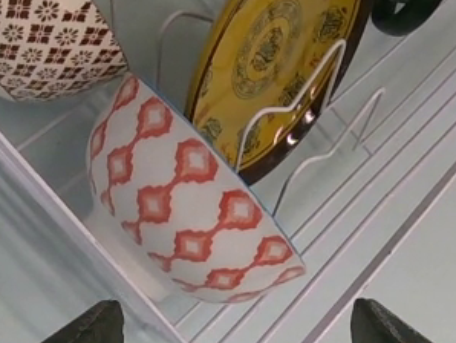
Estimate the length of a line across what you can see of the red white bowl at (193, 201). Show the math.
Actual size ≈ 9.4 cm
Opposite edges: (94, 125), (249, 299)
Size in the image = √((249 − 94)² + (299 − 125)²) = 233 px
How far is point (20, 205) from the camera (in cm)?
30.6
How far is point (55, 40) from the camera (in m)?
0.228
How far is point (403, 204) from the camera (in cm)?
40.1
